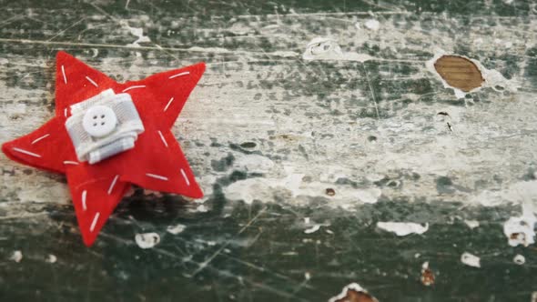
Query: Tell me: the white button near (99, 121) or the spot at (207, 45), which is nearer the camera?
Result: The white button near (99, 121)
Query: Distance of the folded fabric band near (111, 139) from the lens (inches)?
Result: Around 10.6 inches
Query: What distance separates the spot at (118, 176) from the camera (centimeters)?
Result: Around 27.0 centimeters
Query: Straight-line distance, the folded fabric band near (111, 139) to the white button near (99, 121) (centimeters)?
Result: Around 0.7 centimeters
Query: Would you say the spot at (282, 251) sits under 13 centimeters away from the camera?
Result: Nope
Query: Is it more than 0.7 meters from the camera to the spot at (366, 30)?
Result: Nope
